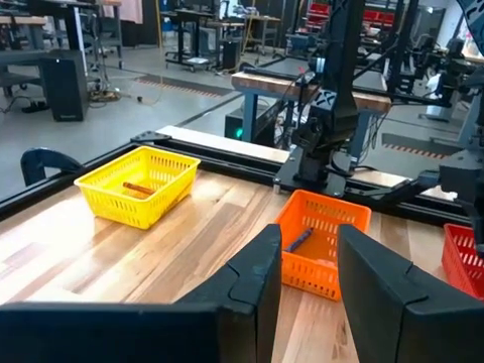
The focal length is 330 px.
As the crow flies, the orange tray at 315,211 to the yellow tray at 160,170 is 27.4 cm.
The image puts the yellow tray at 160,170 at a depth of 56.0 cm.
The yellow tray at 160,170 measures 16.8 cm across.
